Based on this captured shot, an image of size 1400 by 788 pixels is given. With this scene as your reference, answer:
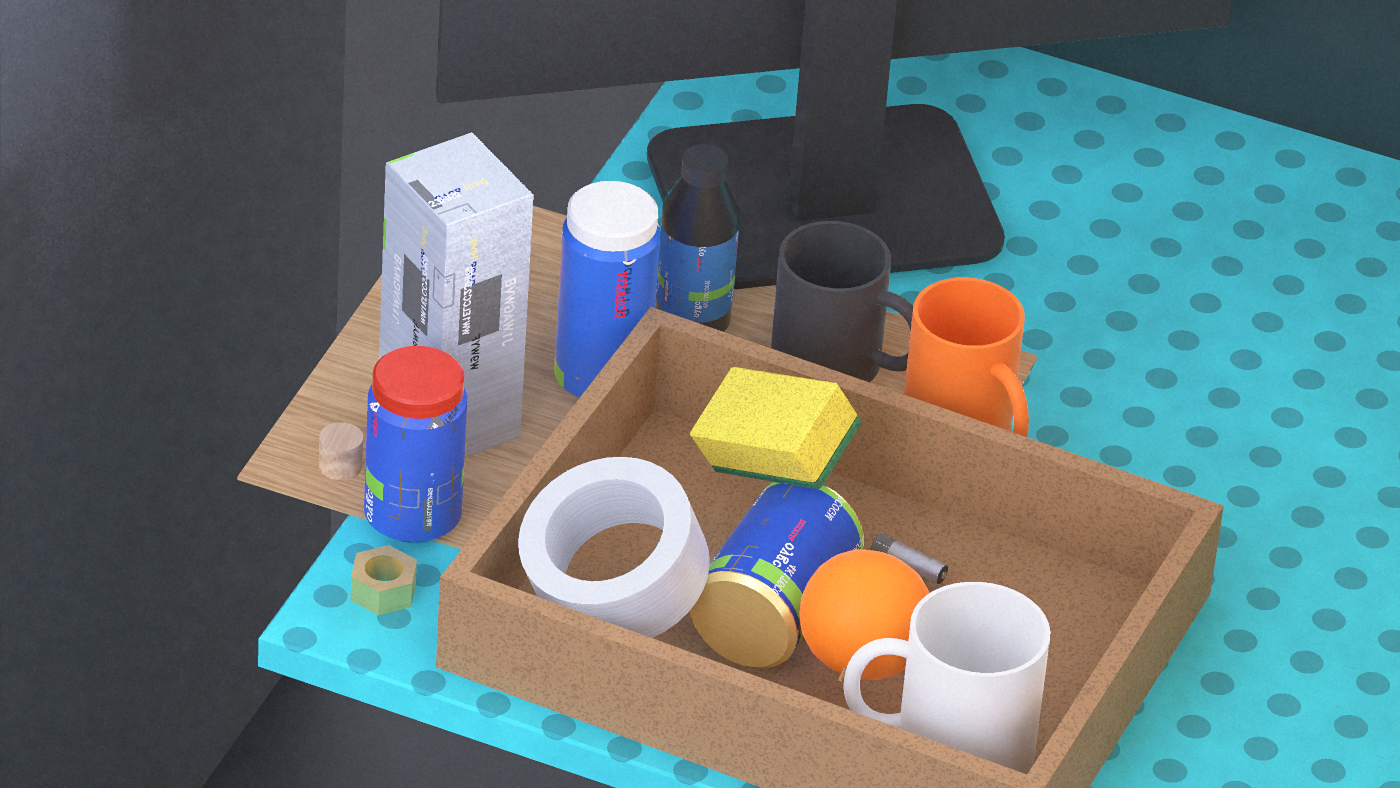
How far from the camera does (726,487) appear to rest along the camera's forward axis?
4.031m

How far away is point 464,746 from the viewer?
4961mm

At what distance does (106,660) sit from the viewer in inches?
181.79

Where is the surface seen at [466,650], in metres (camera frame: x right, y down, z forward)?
(-0.144, 0.158, 3.867)

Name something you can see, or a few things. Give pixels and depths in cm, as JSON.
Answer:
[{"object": "can", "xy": [771, 572], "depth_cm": 386.2}, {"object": "nut", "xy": [386, 569], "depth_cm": 394.6}]

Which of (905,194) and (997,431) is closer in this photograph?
(997,431)

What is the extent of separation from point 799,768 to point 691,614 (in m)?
0.145

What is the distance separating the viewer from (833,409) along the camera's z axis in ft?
12.838

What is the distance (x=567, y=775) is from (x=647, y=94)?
89.0cm

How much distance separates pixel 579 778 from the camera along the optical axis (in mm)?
4941

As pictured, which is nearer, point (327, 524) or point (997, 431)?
point (997, 431)

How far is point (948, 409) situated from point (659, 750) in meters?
0.330

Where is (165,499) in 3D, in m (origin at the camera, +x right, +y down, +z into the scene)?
(-0.395, 0.078, 4.633)

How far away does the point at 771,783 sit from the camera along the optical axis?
3.818 meters

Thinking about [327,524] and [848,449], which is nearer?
[848,449]

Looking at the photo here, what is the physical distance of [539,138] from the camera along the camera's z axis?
556.6 cm

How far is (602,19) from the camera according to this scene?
4117mm

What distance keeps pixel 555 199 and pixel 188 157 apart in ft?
3.488
